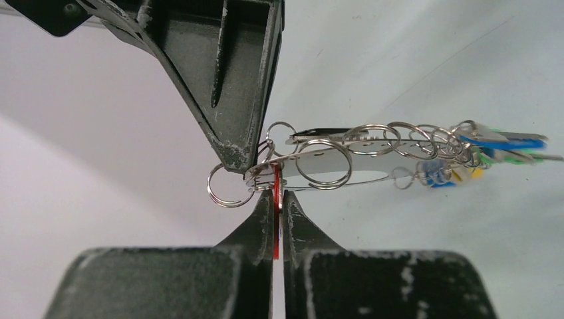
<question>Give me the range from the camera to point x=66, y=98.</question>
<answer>It's roughly 64.8 cm from the lens.</answer>
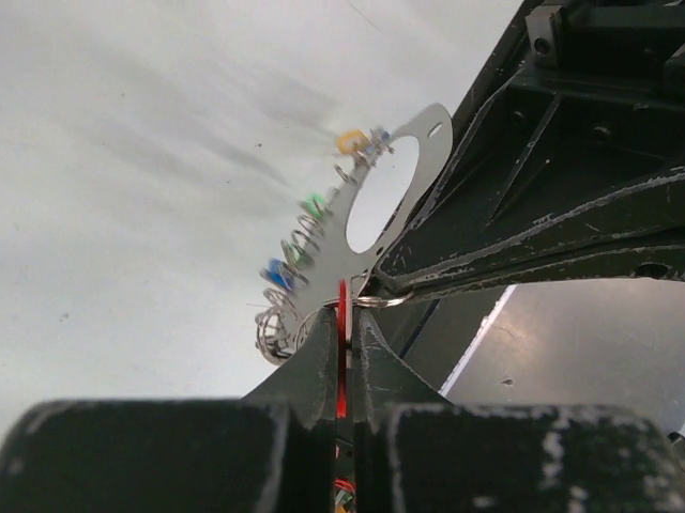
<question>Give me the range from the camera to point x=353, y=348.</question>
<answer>It's roughly 10.5 cm from the lens.</answer>
